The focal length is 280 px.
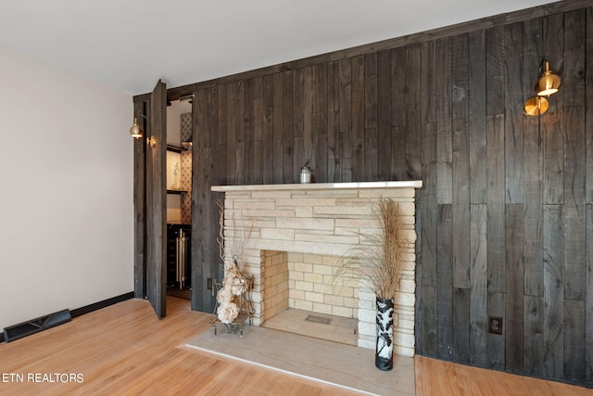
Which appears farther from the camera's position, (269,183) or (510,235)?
(269,183)

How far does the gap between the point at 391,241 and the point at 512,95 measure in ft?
4.58

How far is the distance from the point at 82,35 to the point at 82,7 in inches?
17.5

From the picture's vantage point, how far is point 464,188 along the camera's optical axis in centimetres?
215

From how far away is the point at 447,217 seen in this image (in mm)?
2195

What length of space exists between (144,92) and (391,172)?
3.24 meters

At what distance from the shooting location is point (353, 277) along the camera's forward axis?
2.71 m

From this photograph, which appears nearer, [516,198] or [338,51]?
[516,198]

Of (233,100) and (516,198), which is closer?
(516,198)

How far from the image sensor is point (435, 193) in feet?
7.30

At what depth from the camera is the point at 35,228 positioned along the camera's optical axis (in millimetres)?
2684

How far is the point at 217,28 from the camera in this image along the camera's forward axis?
2.23 metres

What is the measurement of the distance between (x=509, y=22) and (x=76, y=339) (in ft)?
14.5

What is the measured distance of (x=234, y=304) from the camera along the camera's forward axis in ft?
8.35

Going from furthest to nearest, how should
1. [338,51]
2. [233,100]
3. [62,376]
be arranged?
[233,100]
[338,51]
[62,376]

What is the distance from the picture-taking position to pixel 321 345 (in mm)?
2371

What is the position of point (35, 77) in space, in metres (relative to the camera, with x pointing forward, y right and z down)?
(2.69, -2.54, -1.17)

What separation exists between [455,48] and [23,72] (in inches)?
152

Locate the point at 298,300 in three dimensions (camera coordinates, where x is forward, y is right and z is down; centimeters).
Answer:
(308, 3, 115)

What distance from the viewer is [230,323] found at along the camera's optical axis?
2.51 m

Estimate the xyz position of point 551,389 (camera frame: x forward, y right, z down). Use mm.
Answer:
(1846, 1708, 1283)

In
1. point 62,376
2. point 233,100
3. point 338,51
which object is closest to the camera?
point 62,376

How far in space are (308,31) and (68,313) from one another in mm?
3618
